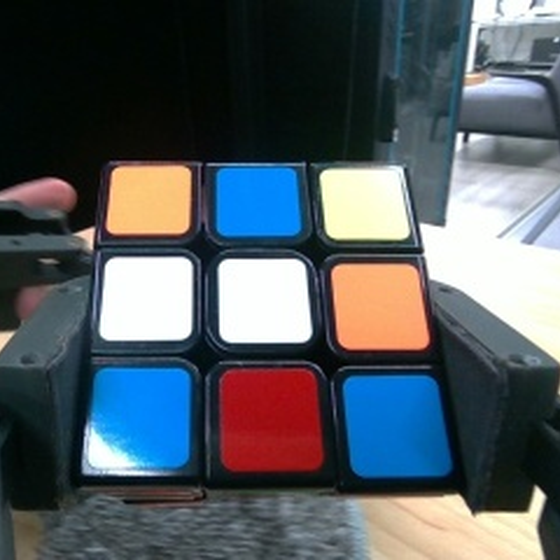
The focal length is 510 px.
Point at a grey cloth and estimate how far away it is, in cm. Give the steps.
Location: (288, 526)
Opposite edges: (45, 527), (365, 527)
Apparent size = 365 - 45 = 320 px
Physical size ~ 12.7 cm
Distance = focal length * physical size / apparent size = 510 * 12.7 / 320 = 20.2 cm
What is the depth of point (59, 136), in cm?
118.1
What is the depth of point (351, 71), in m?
1.365
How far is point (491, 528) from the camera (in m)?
0.217
